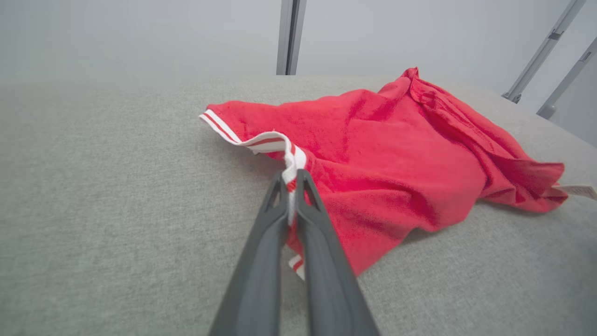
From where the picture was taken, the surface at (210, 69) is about 24.2 inches away.
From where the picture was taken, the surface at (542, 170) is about 7.0 inches away.
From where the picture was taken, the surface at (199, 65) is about 23.7 inches away.
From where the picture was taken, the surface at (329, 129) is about 7.6 inches away.
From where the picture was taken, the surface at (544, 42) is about 33.3 inches away.
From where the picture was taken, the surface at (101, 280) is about 4.8 inches away.
